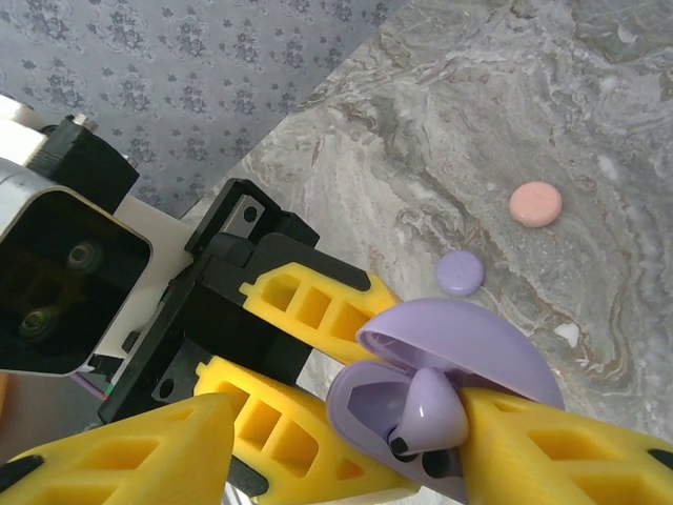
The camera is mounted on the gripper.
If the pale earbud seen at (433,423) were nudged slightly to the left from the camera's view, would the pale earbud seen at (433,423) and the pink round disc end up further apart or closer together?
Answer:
Further apart
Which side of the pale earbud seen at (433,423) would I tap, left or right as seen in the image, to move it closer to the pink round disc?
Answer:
Left
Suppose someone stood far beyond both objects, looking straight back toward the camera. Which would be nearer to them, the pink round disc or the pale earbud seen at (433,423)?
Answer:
The pink round disc
